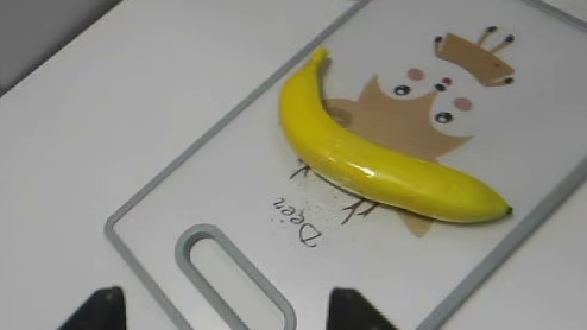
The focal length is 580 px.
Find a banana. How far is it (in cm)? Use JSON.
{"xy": [385, 176], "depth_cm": 38.3}
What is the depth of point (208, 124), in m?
0.497
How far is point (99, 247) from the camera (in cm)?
46.9
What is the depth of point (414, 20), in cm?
48.5
